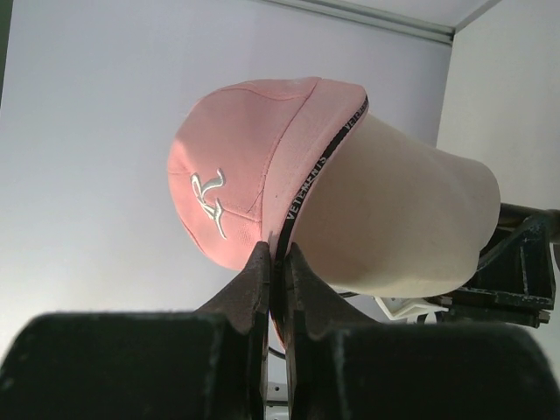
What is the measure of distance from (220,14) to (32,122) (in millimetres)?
465

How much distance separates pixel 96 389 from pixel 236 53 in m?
0.820

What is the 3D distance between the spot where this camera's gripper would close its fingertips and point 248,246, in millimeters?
36

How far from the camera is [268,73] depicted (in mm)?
771

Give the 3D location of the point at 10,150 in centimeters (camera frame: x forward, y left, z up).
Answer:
(71.3, 57.3, 12.6)

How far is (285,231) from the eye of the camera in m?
0.134

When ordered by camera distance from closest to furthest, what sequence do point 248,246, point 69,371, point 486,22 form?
1. point 69,371
2. point 248,246
3. point 486,22

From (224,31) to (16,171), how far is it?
537mm

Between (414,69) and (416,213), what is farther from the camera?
(414,69)

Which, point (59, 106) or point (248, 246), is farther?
point (59, 106)

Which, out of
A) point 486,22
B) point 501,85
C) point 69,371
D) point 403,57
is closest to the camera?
point 69,371

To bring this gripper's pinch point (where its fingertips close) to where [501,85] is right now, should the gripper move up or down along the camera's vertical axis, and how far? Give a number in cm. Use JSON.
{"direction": "up", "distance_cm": 23.3}

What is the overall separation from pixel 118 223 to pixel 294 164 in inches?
27.74

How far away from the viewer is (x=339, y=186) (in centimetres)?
20.0

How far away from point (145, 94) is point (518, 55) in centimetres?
71.3

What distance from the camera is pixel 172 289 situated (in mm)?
768

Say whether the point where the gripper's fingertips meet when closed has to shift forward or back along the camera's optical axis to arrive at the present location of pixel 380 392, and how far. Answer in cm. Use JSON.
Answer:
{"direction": "back", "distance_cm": 11.8}

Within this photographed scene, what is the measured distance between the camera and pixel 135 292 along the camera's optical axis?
2.486ft

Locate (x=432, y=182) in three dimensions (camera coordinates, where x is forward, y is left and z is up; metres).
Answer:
(0.242, -0.107, 0.019)

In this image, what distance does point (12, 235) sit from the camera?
2.365 feet

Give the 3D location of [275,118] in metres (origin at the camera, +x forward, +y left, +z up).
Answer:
(0.171, 0.004, 0.046)

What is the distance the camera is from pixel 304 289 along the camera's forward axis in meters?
0.093

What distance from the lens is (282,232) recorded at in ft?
0.438

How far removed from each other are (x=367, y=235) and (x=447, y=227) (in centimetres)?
7.7

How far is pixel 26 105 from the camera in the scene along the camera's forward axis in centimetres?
71.2

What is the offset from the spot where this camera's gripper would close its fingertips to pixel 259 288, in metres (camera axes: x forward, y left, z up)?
(-0.056, 0.005, -0.005)

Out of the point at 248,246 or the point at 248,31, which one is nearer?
the point at 248,246
